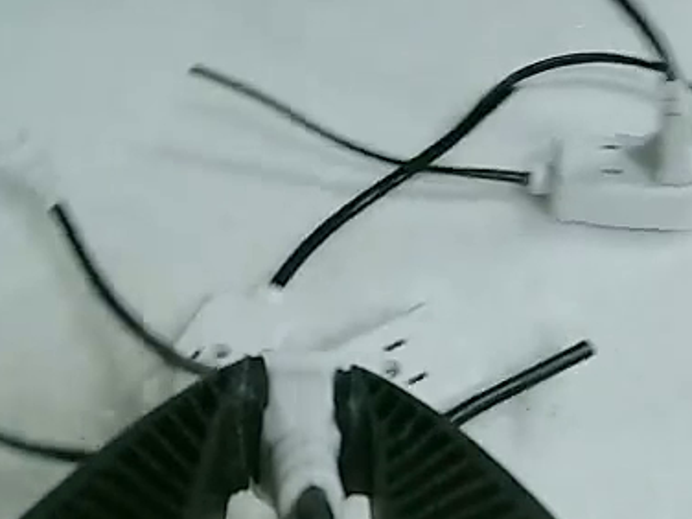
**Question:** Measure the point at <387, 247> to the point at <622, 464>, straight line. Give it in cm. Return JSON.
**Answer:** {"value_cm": 10.4}

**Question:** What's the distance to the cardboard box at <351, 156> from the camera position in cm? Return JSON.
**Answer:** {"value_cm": null}

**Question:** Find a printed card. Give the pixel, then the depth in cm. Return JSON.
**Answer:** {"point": null, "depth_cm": null}

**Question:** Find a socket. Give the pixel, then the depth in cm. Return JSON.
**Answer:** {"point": [367, 345], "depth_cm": 27.1}

